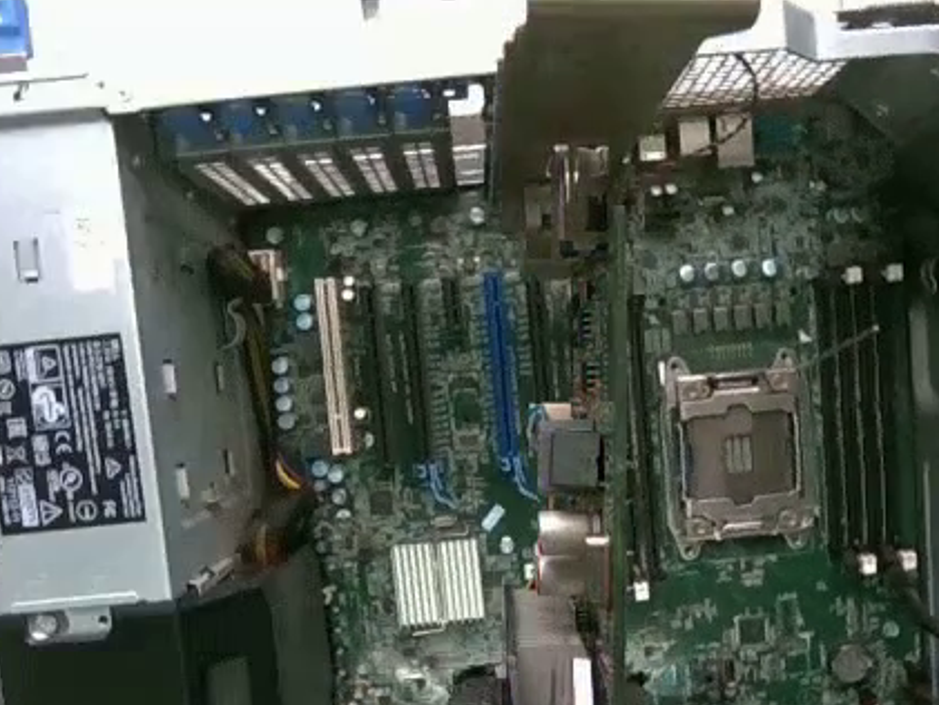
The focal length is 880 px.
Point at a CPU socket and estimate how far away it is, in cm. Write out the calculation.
Pixel: (737, 483)
Edge pixels: (731, 373), (745, 537)
Size in pixels = sqrt((745 - 731)^2 + (537 - 373)^2) = 165 px
True size ≈ 8.4 cm
Distance from the camera = focal length * true size / size in pixels = 880 * 8.4 / 165 = 44.8 cm
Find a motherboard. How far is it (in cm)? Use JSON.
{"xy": [440, 371], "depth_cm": 44.2}
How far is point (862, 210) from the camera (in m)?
0.438
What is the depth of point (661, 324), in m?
0.442
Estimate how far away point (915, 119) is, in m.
0.363
